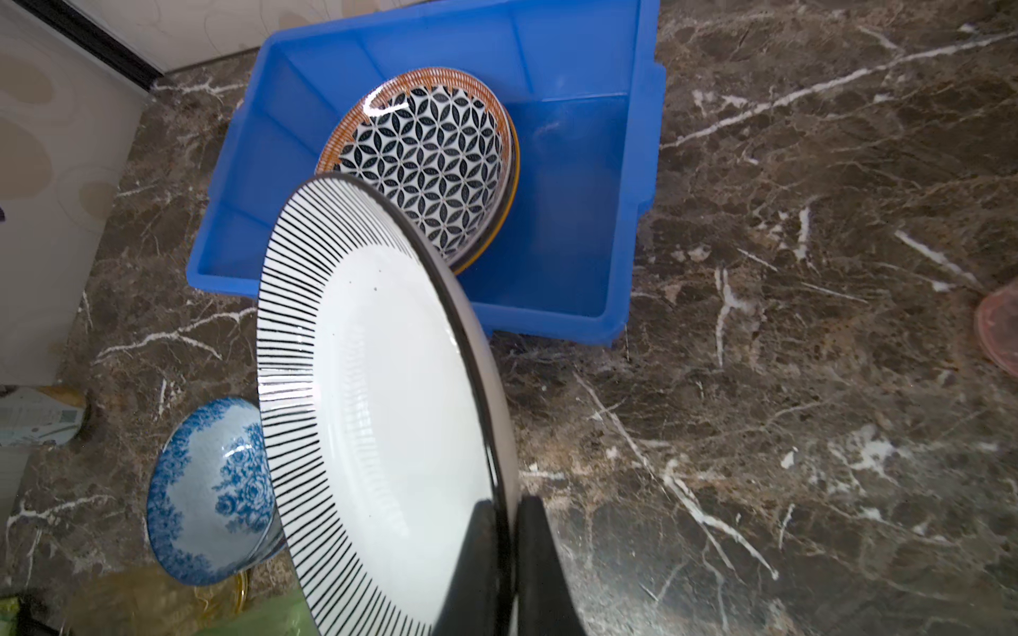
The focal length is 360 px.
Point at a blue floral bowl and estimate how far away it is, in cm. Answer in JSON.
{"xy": [213, 518], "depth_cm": 28.8}
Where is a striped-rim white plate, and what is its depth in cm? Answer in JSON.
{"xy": [390, 447], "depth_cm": 17.1}
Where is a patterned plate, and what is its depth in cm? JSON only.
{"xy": [426, 140], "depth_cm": 35.6}
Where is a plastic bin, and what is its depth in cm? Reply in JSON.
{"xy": [563, 56], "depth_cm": 30.1}
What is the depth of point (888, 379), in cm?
23.1
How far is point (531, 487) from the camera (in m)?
0.280
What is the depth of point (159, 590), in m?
0.277
